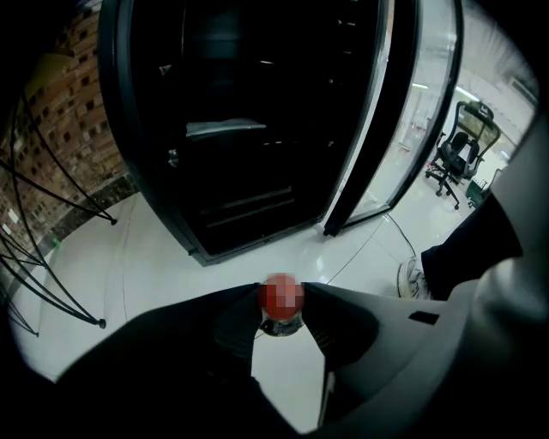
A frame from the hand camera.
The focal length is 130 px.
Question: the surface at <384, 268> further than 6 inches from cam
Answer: yep

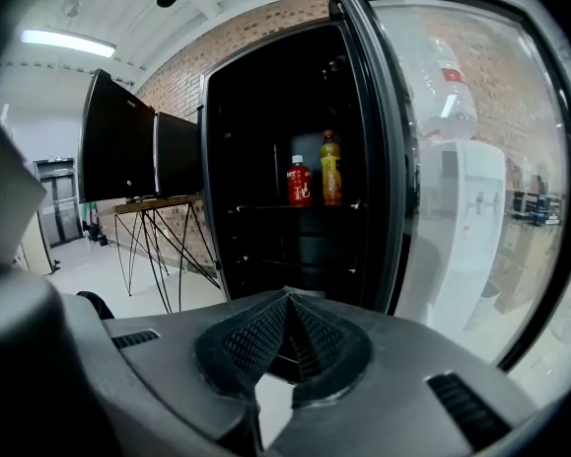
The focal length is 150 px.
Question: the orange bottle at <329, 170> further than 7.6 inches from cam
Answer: yep

